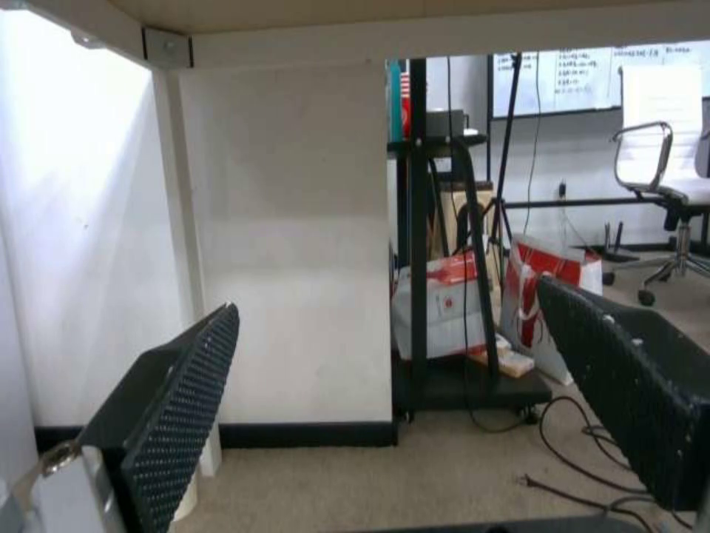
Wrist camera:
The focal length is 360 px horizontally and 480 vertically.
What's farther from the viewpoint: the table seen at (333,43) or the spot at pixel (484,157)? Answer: the spot at pixel (484,157)
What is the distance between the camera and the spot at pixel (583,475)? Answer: about 78.8 centimetres
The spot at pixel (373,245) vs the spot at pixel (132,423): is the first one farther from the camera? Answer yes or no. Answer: yes
